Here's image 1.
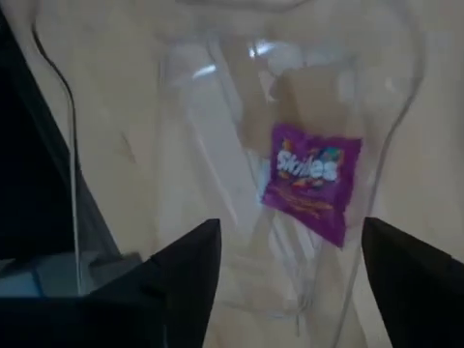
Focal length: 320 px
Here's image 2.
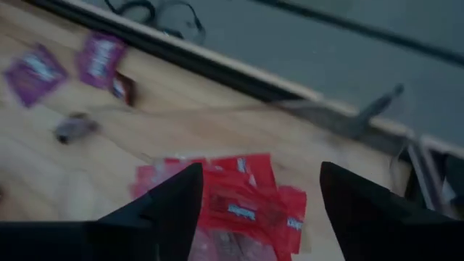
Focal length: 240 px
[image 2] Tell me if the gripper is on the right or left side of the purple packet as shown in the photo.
right
